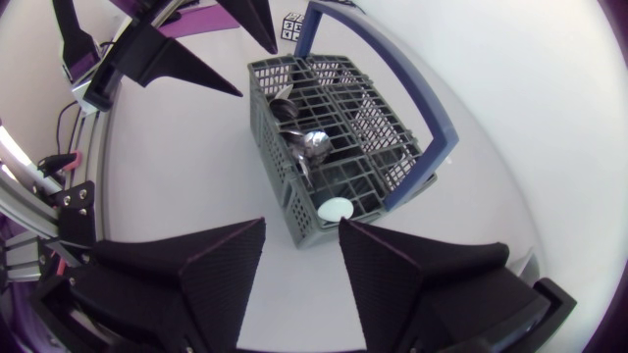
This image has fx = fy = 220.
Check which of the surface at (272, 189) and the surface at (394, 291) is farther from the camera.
surface at (272, 189)
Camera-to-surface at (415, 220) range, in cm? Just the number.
32
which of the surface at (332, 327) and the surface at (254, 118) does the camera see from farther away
surface at (254, 118)
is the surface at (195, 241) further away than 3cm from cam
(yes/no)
yes
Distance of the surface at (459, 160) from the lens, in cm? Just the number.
41
